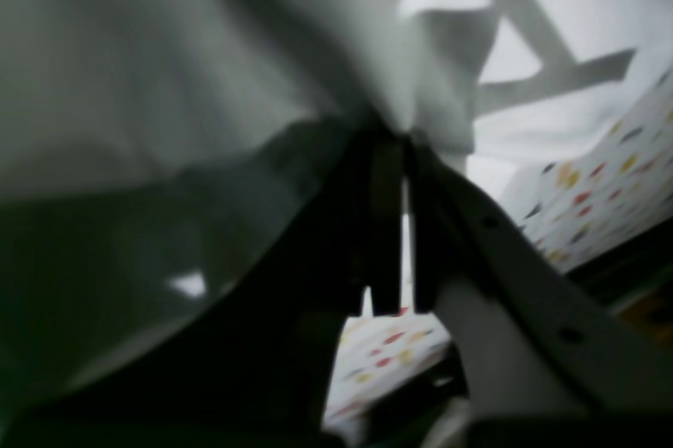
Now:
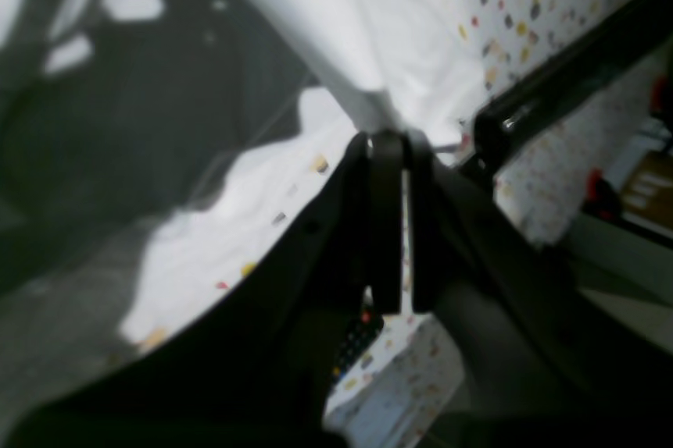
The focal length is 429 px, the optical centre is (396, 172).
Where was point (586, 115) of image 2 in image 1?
hidden
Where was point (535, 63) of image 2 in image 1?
hidden
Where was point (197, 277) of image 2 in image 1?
out of view
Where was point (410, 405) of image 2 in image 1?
out of view
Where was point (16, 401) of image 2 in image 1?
out of view
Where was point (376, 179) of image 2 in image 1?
on the gripper
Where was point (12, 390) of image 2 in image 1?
out of view
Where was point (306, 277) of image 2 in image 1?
on the gripper
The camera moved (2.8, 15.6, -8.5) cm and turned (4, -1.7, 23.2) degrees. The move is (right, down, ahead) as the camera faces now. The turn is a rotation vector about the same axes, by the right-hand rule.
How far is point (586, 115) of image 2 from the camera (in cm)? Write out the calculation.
Match in image 1: hidden, so can't triangulate
Depth by eye ≈ 52.4 cm
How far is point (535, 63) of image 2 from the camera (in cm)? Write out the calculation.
Match in image 1: hidden, so can't triangulate
Depth by eye ≈ 39.1 cm
